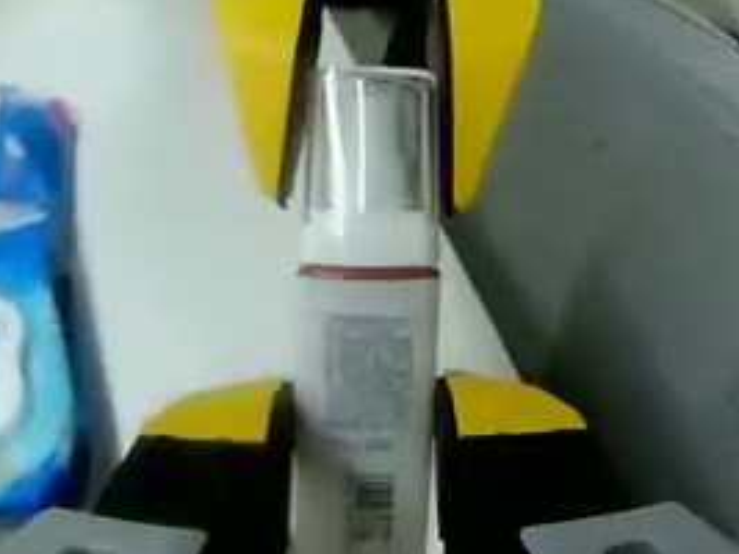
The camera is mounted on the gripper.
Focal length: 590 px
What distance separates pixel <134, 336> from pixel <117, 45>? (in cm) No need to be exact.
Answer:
Roughly 30 cm.
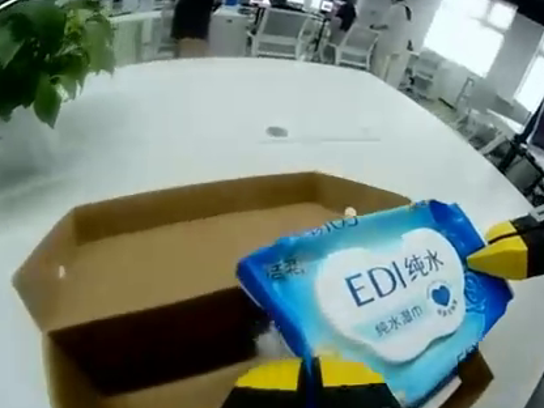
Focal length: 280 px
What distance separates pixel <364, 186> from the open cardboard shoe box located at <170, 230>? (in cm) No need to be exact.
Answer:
Roughly 21 cm.
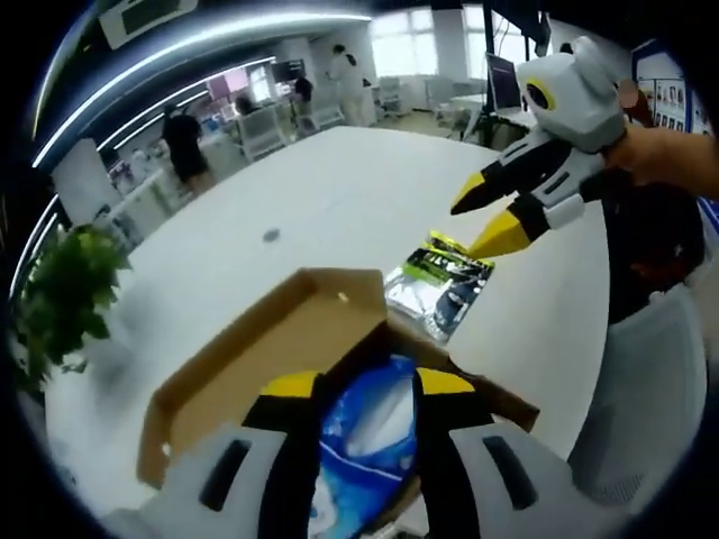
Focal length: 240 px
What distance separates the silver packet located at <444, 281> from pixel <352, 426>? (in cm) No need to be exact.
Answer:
Roughly 23 cm.
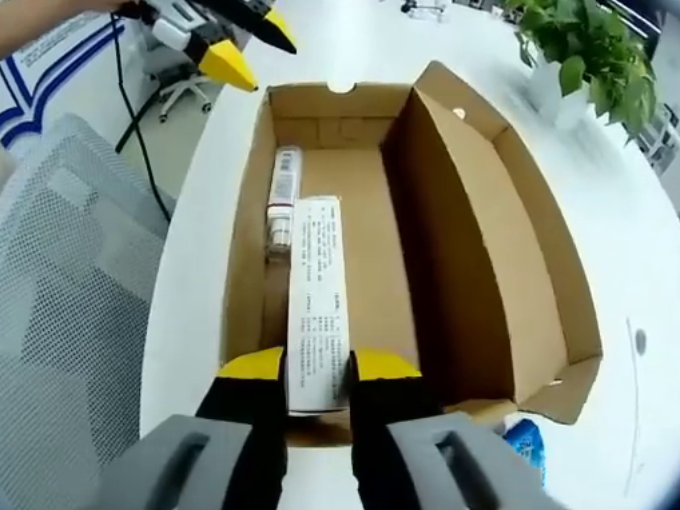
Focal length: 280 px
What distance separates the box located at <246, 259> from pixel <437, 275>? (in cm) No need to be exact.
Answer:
Roughly 15 cm.
